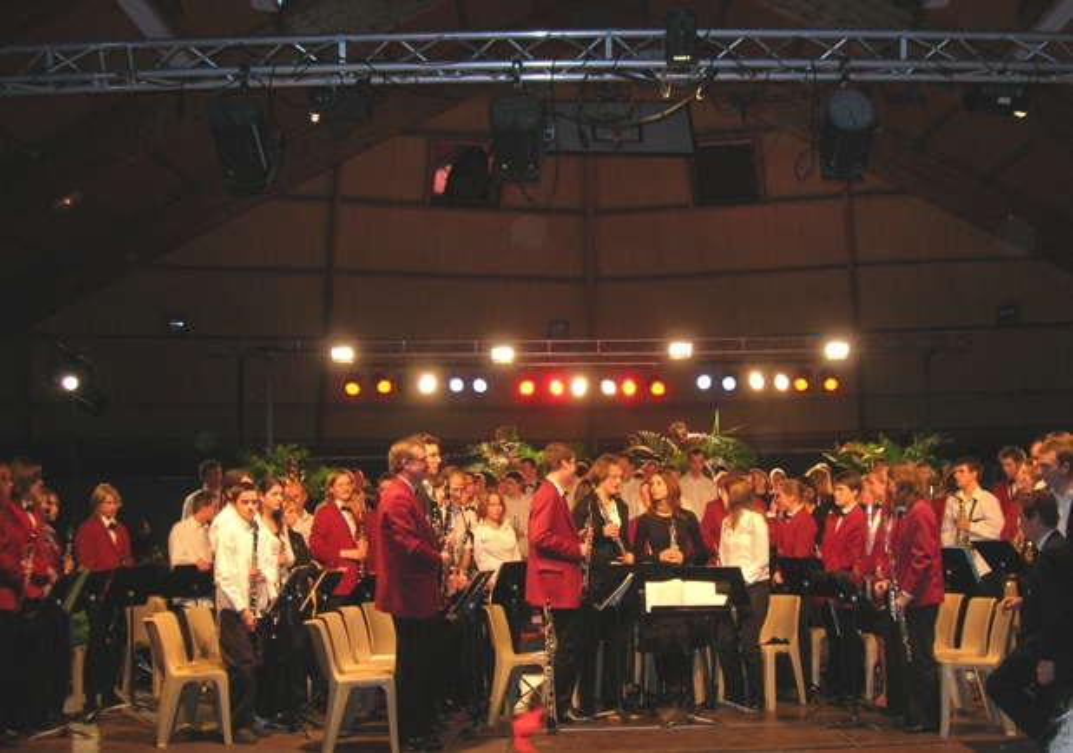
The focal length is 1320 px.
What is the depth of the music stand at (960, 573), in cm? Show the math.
Endpoints: (960, 545), (960, 593)
Actual size ≈ 35.9 cm
Apparent size = 593 - 545 = 48 px
Distance from the camera = focal length * actual size / apparent size = 1320 * 35.9 / 48 = 987.2 cm
